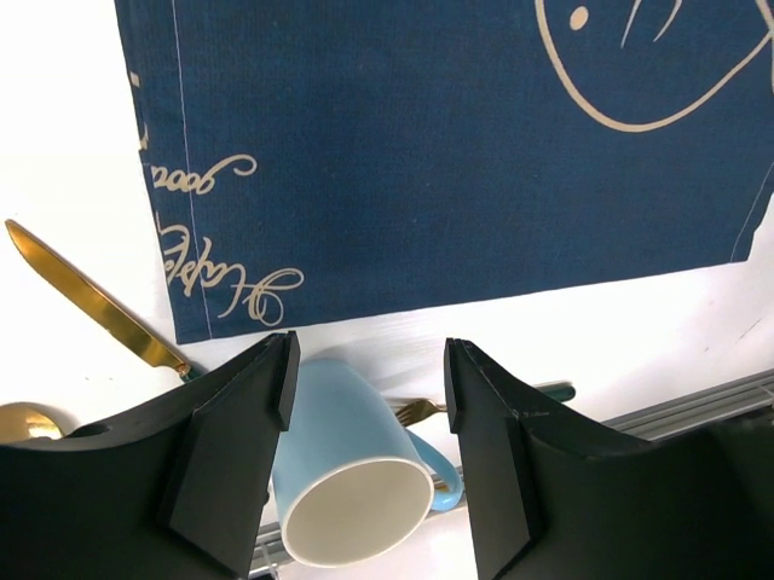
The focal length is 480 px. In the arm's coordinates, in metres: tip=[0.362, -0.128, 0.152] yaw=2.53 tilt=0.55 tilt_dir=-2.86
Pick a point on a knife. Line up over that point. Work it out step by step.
Knife: at (46, 262)
Going straight down, the gripper lands at: (289, 221)
Offset right in the image ~ -0.122 m
Offset up in the image ~ -0.010 m
Image right, in the arm's axes = (cos(yaw), sin(yaw)) = (cos(2.53), sin(2.53)) = (-0.819, 0.574)
Image up, in the arm's axes = (-sin(yaw), cos(yaw)) = (-0.574, -0.819)
Move = offset right * image right + offset up * image up = -0.122 * (-0.819, 0.574) + (-0.010) * (-0.574, -0.819) = (0.106, -0.062) m
Target = tip + move = (0.362, -0.128) + (0.106, -0.062) = (0.468, -0.190) m
Length of the move = sqrt(0.106**2 + (-0.062)**2) = 0.123 m
Lined up to begin with (within 0.02 m)? 0.123 >= 0.02, so no
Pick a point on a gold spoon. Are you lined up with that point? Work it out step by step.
Gold spoon: at (22, 422)
Going straight down, the gripper lands at: (289, 221)
Offset right in the image ~ -0.160 m
Offset up in the image ~ -0.103 m
Image right, in the arm's axes = (cos(yaw), sin(yaw)) = (cos(2.53), sin(2.53)) = (-0.819, 0.574)
Image up, in the arm's axes = (-sin(yaw), cos(yaw)) = (-0.574, -0.819)
Move = offset right * image right + offset up * image up = -0.160 * (-0.819, 0.574) + (-0.103) * (-0.574, -0.819) = (0.190, -0.007) m
Target = tip + move = (0.362, -0.128) + (0.190, -0.007) = (0.552, -0.135) m
Length of the move = sqrt(0.190**2 + (-0.007)**2) = 0.190 m
Lined up (within 0.02 m)? 0.190 >= 0.02, so no
